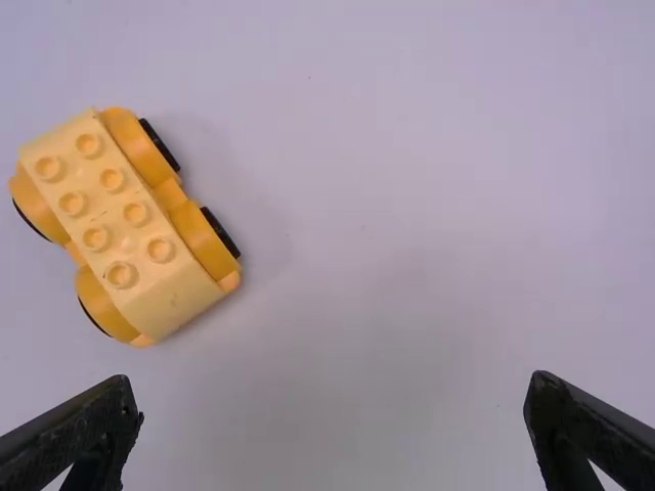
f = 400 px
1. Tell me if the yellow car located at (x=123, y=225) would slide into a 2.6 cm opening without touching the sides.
no
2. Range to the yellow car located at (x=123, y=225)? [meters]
0.143 m
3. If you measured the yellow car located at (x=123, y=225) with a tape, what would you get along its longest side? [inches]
3.5 in
